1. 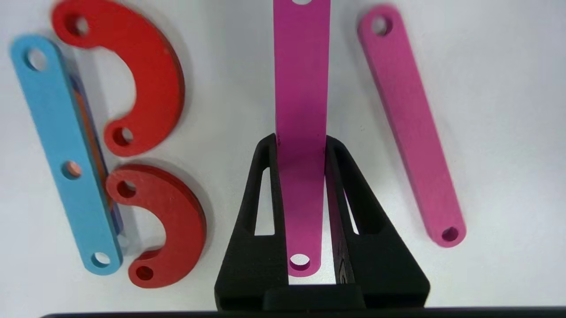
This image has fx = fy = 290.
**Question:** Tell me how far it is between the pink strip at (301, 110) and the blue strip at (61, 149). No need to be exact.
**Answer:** Estimated: 114 mm.

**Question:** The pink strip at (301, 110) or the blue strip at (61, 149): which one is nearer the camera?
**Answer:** The pink strip is closer to the camera.

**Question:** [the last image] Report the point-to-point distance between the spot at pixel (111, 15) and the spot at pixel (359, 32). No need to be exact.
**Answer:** I'd say 107 mm.

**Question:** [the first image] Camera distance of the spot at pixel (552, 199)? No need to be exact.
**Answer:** Approximately 152 mm.

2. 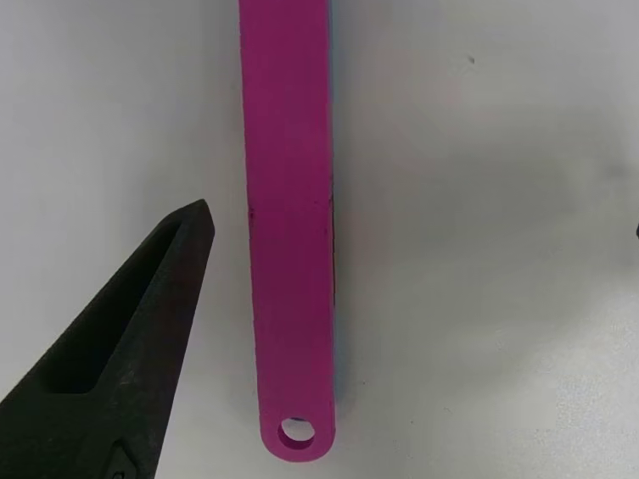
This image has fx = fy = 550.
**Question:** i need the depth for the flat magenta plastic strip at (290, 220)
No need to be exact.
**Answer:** Its depth is about 128 mm.

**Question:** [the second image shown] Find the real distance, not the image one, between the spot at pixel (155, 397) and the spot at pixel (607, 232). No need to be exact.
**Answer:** ~112 mm

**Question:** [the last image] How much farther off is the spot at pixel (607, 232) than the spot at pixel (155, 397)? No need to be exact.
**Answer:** My estimate is 41 mm.

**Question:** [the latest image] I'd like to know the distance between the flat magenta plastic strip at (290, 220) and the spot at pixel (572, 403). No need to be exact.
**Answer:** Approximately 93 mm.

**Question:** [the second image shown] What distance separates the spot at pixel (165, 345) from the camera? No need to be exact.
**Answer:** It's roughly 96 mm from the lens.

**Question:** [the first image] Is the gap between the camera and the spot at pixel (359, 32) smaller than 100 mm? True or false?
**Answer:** False

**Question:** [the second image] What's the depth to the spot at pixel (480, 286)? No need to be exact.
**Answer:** It's 143 mm away.

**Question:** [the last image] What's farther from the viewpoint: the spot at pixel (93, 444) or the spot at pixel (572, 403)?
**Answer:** It's the spot at pixel (572, 403).

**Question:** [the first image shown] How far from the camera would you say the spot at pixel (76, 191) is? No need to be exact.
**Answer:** 139 mm or so.

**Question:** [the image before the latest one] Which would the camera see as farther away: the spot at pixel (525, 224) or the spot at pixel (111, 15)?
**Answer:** The spot at pixel (525, 224), I'd say.

